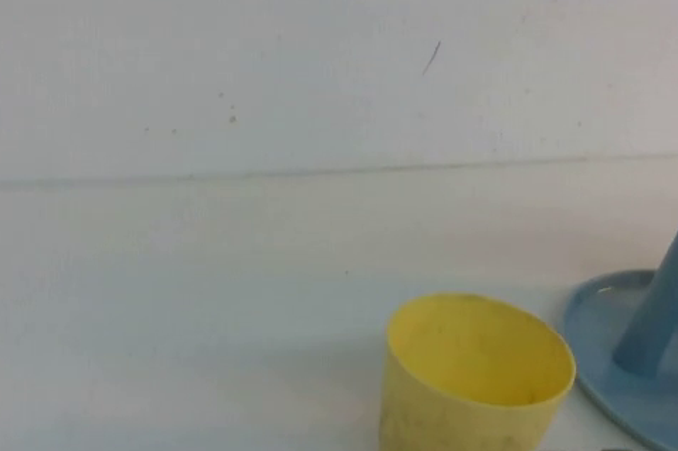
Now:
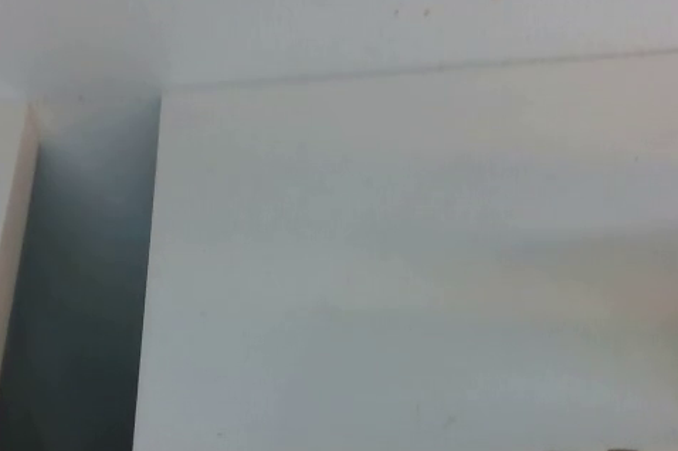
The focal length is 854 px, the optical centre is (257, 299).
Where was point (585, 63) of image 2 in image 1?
[312, 179]
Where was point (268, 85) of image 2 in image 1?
[27, 188]
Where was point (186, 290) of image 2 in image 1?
out of view
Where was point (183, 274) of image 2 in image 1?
out of view
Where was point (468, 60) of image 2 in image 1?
[214, 172]
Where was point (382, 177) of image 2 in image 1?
[129, 288]
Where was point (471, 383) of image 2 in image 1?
out of view
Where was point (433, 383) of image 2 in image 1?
out of view
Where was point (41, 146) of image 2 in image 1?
out of view
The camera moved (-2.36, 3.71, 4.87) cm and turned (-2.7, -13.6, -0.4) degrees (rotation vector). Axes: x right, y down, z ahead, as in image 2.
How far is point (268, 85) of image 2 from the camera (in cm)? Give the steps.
Match in image 1: (27, 188)
Lens distortion: small
Corrected for the turn = (27, 188) rotated by (2.7, 13.6, 0.4) degrees = (235, 150)
Shift in y = 150 - 85 = 65 px
Pixels from centre = 150 - 299 = -149 px
Depth = (focal length * move down - pixels from centre * move ahead) / shift = (854 * 3.71 - (-149) * 4.87) / 65 = (3168.34 - (-725.63)) / 65 = 3893.97 / 65 = 59.9 cm
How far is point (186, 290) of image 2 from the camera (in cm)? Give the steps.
Match in image 1: out of view, so can't triangulate
Estimated depth ≈ 41.7 cm
